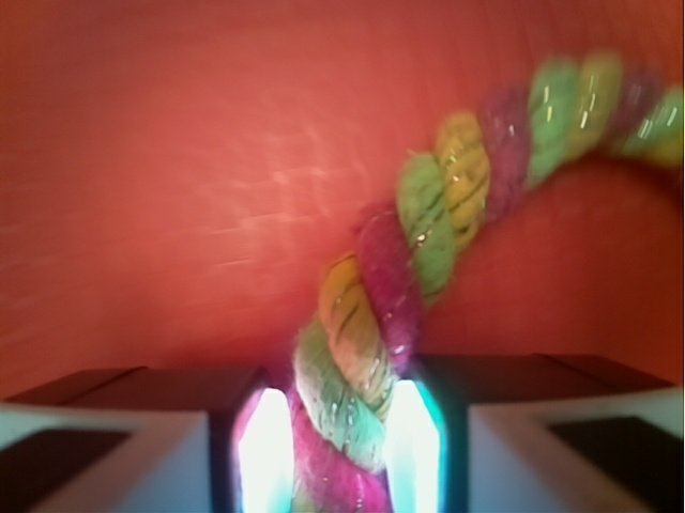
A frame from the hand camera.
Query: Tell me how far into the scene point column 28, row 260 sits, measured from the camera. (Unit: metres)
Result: 0.083 metres
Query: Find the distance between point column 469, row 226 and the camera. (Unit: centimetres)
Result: 7.4 centimetres
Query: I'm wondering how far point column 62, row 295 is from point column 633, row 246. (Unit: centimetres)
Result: 14.0 centimetres
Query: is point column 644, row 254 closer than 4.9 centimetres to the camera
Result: nope
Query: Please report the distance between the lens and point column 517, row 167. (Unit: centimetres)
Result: 7.3 centimetres
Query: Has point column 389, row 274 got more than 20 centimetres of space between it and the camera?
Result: nope
